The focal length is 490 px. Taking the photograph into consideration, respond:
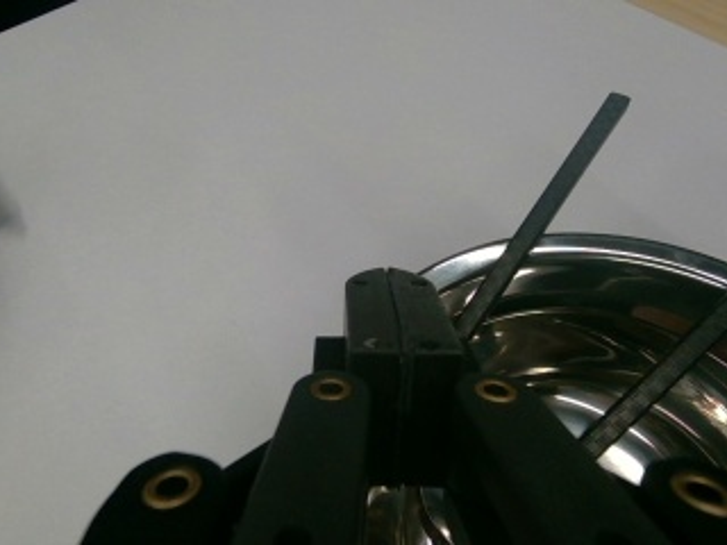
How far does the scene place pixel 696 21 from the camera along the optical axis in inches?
11.28

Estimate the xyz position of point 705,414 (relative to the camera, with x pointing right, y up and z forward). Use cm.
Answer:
(8.9, -3.7, 13.4)

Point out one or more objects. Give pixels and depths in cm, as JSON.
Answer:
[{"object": "shiny metal bowl", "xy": [650, 296], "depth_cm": 13.1}]

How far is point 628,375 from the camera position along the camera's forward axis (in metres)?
0.142

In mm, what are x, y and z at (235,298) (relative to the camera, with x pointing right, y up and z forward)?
(-50, -10, 189)

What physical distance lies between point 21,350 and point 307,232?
0.399 ft

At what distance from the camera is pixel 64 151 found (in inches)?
9.55

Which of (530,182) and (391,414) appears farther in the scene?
(530,182)

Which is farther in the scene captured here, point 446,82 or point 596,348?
point 446,82

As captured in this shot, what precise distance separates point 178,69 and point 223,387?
192mm

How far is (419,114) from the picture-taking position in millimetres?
237

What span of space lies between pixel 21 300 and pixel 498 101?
230 millimetres

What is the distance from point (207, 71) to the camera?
0.267 meters

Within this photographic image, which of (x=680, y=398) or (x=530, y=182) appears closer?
(x=680, y=398)

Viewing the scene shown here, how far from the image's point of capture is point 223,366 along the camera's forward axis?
0.175 metres

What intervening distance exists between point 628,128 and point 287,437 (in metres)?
0.221

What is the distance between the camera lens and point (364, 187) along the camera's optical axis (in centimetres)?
21.5

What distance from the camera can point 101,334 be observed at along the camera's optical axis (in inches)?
7.28
